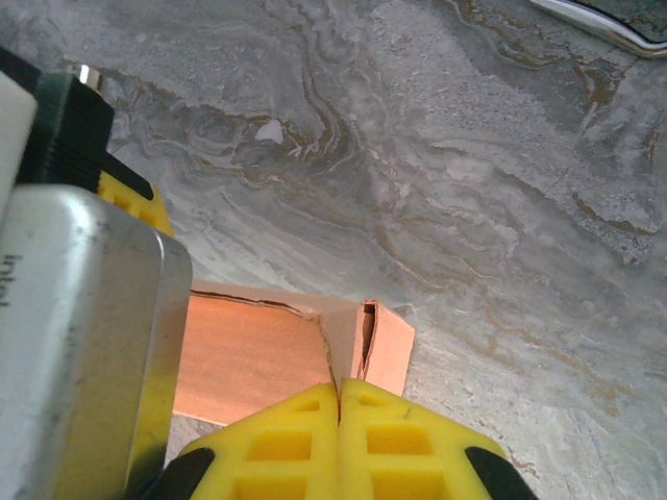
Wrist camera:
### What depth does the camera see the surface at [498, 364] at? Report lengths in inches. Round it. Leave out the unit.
8

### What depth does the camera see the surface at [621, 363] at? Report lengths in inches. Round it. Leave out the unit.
7

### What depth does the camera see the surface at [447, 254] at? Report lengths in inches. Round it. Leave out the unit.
9

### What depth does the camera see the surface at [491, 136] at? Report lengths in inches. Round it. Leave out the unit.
9

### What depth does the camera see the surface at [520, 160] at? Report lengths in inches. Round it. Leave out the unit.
9

